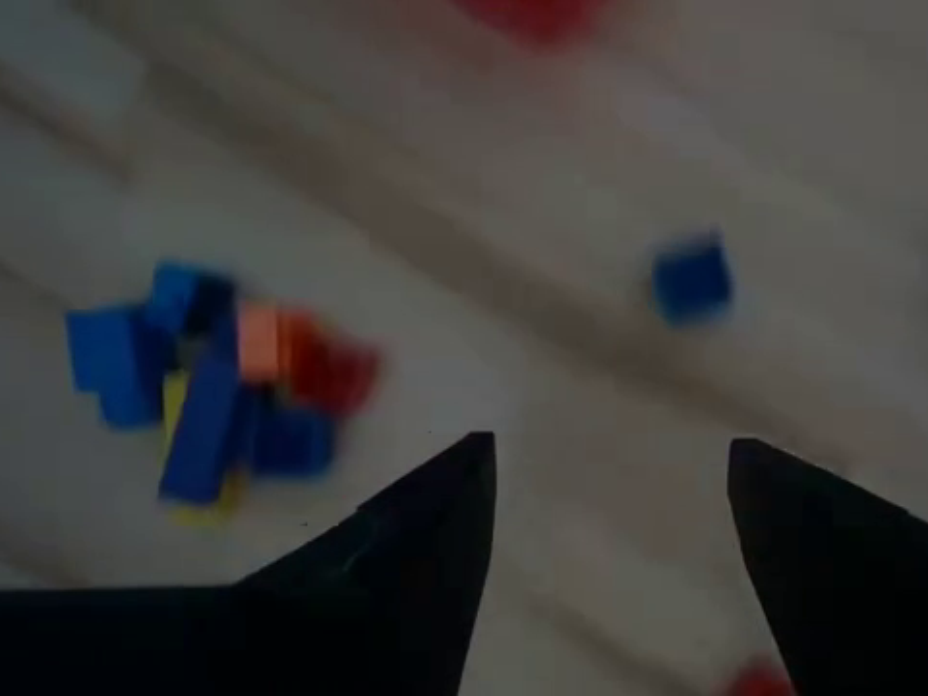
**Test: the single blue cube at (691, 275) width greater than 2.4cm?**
Yep

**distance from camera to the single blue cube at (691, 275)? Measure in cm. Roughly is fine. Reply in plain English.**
Its depth is about 30cm.

